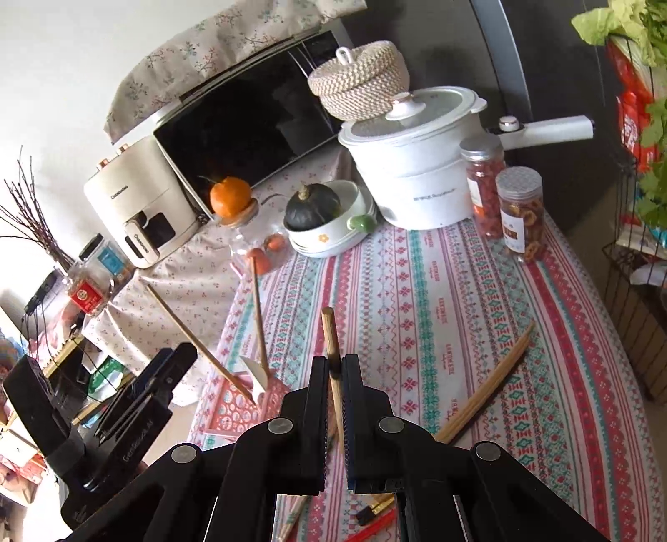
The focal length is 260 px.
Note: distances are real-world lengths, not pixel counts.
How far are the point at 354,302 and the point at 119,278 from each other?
0.660 meters

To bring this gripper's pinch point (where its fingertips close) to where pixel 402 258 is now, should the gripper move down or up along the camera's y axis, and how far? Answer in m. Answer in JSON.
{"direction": "up", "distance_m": 0.070}

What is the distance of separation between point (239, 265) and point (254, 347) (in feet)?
0.751

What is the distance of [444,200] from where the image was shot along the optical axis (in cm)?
42.6

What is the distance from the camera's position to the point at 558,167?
1.733ft

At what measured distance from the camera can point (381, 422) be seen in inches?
2.98

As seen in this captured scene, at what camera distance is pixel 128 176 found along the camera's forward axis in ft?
1.865

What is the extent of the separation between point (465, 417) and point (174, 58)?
75.8 centimetres

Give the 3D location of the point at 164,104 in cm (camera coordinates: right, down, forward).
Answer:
(-33.4, -34.4, 44.8)

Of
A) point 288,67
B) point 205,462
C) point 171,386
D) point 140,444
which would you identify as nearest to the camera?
point 205,462

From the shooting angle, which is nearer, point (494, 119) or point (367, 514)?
point (367, 514)

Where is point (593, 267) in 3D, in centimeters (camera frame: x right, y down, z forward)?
(65.2, -3.2, 55.0)

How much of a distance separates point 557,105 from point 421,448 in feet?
2.557

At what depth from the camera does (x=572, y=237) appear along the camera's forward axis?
0.631 meters

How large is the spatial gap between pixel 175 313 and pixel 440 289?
691 millimetres

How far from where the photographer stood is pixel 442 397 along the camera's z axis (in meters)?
0.296

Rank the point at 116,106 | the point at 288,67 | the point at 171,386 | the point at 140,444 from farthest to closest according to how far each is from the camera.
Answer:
1. the point at 288,67
2. the point at 116,106
3. the point at 171,386
4. the point at 140,444

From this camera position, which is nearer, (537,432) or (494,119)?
(537,432)

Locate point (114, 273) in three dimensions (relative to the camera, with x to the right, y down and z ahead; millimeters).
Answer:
(-600, -17, 665)

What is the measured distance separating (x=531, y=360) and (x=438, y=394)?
0.368 feet

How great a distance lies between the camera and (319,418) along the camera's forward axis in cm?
7.8

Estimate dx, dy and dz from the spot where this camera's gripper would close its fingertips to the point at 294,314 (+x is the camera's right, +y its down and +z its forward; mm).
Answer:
(-66, 21, 362)

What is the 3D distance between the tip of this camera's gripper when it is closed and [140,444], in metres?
0.131

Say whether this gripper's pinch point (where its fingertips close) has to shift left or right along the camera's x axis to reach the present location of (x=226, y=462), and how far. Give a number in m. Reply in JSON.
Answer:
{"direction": "left", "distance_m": 0.029}

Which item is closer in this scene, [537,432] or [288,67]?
[537,432]

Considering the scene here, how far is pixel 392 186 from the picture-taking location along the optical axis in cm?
44.1

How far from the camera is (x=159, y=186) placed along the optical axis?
0.632m
